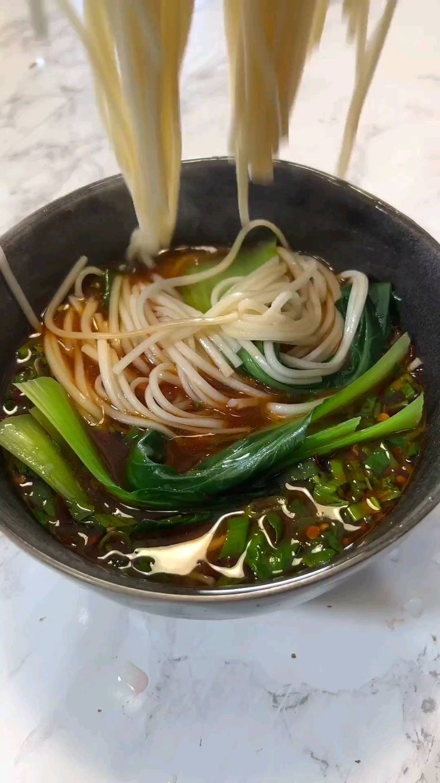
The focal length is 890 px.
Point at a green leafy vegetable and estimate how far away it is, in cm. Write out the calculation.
Location: (231, 457)
Edge pixels: (81, 460), (419, 419)
Size in the image = sqrt((419 - 81)^2 + (460 - 419)^2) = 340 px
Physical size ≈ 13.0 cm
Depth = focal length * physical size / size in the image = 890 * 13.0 / 340 = 34.0 cm
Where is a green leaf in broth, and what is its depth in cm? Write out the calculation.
Location: (234, 270)
Edge pixels: (183, 299), (276, 243)
Size in the image = sqrt((276 - 183)^2 + (299 - 243)^2) = 109 px
Physical size ≈ 4.9 cm
Depth = focal length * physical size / size in the image = 890 * 4.9 / 109 = 40.0 cm
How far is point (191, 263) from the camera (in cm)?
41.6
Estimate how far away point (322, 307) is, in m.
0.393
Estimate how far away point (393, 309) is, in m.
0.382
